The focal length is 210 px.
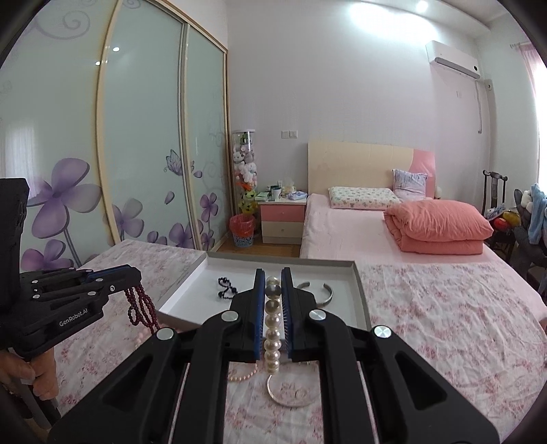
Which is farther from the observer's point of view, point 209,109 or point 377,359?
point 209,109

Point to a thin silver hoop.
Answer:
(291, 393)

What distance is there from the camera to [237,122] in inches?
84.40

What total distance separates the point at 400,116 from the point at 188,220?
7.729 feet

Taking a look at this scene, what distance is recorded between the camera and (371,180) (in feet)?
6.54

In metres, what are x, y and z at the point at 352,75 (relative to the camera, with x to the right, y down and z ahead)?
(0.841, -1.558, 1.729)

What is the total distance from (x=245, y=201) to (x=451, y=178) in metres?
2.48

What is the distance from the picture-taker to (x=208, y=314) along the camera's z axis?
0.31 m

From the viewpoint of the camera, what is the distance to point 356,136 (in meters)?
1.95

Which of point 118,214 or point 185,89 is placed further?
point 185,89

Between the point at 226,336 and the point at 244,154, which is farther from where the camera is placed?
the point at 244,154

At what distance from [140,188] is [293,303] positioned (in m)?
1.30

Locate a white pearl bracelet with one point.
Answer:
(272,328)

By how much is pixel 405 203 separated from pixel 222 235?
5.794ft

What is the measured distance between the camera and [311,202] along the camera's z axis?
1911mm

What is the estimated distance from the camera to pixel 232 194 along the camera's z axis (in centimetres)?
239.3

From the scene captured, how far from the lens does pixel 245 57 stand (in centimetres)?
185.7

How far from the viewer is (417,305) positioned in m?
0.29

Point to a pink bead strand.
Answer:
(244, 374)

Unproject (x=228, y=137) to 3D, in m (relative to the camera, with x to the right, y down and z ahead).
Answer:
(-0.496, -0.937, 2.179)
